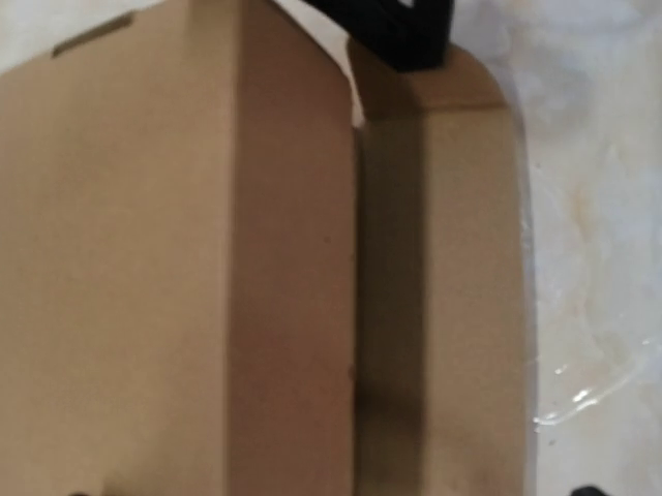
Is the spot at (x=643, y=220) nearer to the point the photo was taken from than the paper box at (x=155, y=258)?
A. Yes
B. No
B
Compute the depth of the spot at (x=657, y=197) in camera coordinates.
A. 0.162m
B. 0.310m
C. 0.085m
A
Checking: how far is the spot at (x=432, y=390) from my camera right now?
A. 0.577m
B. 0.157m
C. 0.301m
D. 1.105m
B
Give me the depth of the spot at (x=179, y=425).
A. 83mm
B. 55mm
A
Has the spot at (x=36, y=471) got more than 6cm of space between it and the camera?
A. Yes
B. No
A
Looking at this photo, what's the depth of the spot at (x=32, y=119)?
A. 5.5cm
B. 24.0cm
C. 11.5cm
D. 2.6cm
C
